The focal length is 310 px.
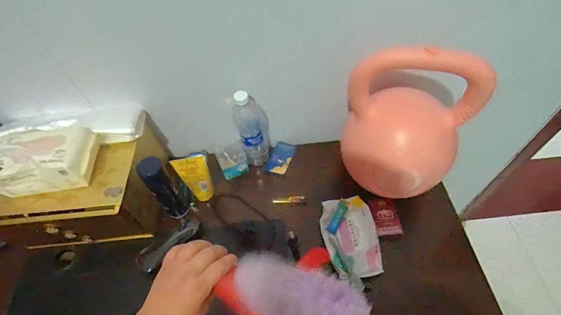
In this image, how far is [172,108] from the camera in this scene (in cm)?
76.7

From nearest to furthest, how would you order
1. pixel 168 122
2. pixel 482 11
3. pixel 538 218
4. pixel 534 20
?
pixel 168 122 → pixel 534 20 → pixel 482 11 → pixel 538 218

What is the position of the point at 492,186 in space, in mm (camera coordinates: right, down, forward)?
(814, 111, 1190)

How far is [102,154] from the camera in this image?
0.67 meters

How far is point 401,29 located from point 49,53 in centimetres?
108.9

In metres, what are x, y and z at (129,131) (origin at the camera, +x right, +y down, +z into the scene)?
(-0.325, -0.056, 0.668)

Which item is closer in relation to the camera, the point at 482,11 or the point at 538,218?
the point at 482,11

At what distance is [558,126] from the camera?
91.8 cm

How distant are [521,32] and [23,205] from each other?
134.5 centimetres

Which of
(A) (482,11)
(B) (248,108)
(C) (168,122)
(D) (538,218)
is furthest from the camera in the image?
(D) (538,218)

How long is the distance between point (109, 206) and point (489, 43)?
1.18 m

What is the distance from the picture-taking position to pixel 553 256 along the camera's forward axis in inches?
54.30

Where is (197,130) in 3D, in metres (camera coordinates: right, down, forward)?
(-0.219, -0.072, 0.815)

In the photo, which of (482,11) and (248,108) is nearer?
(248,108)

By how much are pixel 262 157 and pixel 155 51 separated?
0.36m

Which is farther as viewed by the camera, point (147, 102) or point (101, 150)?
point (147, 102)

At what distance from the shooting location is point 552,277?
136.2cm

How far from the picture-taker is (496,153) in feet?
3.67

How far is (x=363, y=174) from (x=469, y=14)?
0.75 m

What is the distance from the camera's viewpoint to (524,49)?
3.015 ft

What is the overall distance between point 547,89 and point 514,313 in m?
1.19

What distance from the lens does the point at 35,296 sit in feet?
2.31

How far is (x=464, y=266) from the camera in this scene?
66.2 cm
